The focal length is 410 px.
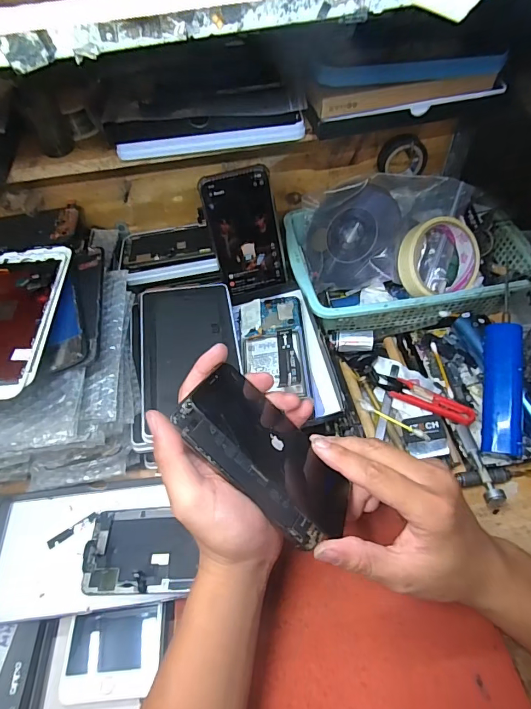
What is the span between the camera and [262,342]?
44.6cm

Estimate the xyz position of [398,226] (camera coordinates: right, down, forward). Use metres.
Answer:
(0.153, -0.147, 0.475)

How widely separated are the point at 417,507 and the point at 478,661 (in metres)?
0.153

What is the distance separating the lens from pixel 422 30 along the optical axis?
42.7 centimetres

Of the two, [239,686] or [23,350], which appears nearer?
[239,686]

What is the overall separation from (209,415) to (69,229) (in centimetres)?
31.3

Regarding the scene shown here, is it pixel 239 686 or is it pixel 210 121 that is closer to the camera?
pixel 239 686

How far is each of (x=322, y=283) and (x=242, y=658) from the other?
39.8 centimetres

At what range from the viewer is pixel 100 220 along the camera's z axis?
51.3 centimetres

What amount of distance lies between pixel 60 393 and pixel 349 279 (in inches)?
13.64

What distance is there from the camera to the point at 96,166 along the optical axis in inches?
15.79

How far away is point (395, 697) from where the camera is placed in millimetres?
302

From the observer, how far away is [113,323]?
1.259ft

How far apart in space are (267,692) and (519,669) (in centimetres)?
19.0

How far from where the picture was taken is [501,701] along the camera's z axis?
29.7cm

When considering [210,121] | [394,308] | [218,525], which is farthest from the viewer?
[394,308]

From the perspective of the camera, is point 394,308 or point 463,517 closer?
point 463,517

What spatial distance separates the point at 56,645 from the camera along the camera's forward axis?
0.334 m

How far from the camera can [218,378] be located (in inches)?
11.79

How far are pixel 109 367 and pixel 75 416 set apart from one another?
5.3 centimetres

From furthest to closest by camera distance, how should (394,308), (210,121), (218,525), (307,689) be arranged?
1. (394,308)
2. (210,121)
3. (307,689)
4. (218,525)

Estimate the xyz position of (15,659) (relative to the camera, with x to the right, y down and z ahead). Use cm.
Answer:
(-20.3, 24.8, 33.5)

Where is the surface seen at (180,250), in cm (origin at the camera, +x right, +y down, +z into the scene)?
(-10.3, -12.7, 50.1)
